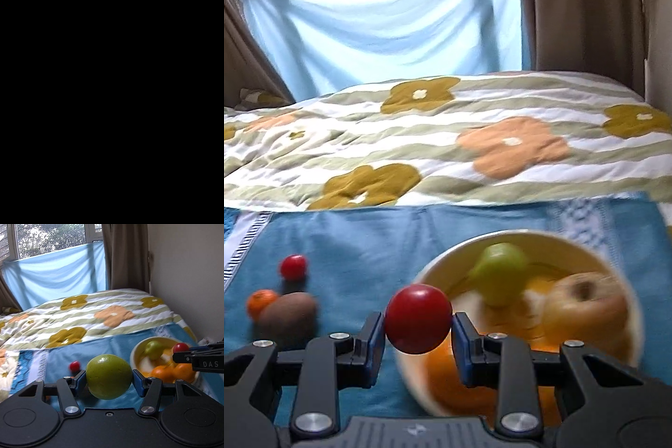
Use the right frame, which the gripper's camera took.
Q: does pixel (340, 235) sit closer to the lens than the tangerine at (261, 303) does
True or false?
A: false
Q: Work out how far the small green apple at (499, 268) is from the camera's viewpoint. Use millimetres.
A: approx. 289 mm
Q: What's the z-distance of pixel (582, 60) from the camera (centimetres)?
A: approx. 127.1 cm
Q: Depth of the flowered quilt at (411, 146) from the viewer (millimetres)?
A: approx. 906 mm
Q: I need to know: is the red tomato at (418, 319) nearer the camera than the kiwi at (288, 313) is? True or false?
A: true
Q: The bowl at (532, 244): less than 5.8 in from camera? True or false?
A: false
